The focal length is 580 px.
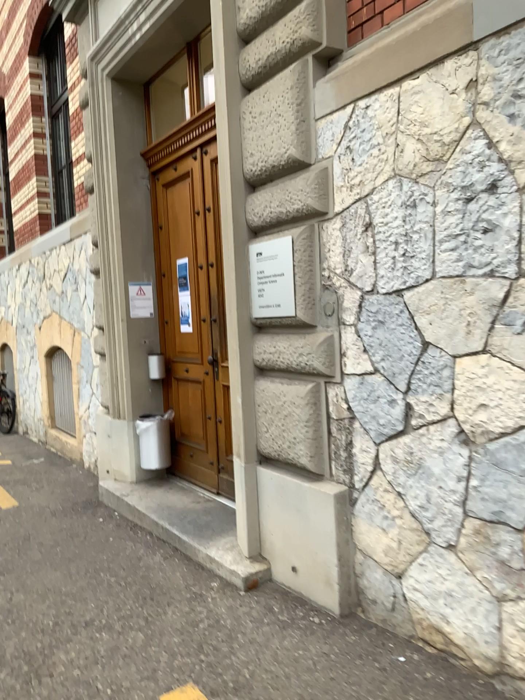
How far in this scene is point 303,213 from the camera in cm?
287

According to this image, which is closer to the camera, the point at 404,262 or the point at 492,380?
the point at 492,380

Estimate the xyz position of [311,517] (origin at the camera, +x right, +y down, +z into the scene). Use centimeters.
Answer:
(25, 87, 290)

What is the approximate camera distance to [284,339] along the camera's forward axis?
119 inches

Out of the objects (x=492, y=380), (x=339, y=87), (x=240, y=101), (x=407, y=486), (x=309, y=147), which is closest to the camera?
(x=492, y=380)

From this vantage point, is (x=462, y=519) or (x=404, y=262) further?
(x=404, y=262)

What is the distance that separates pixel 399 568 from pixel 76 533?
2.66m

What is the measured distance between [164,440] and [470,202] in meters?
3.49

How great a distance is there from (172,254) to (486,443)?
3408 mm

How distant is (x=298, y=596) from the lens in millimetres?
3025

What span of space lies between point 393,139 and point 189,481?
11.1 feet

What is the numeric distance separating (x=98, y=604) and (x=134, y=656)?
61 cm

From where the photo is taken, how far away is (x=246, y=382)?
10.8ft

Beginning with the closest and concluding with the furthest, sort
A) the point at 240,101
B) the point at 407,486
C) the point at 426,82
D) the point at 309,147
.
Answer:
1. the point at 426,82
2. the point at 407,486
3. the point at 309,147
4. the point at 240,101

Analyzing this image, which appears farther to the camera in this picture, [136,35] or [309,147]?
[136,35]

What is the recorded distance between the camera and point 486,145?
80.4 inches

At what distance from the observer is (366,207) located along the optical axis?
2.56 m

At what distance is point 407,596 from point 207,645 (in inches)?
36.8

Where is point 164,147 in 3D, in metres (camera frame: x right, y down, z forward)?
(-0.80, -1.61, 4.81)

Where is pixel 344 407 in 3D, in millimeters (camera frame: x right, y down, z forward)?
(394, 308, 2756)

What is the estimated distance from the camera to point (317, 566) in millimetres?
2887

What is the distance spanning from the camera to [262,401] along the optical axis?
127 inches

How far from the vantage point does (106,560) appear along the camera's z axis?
3779 millimetres
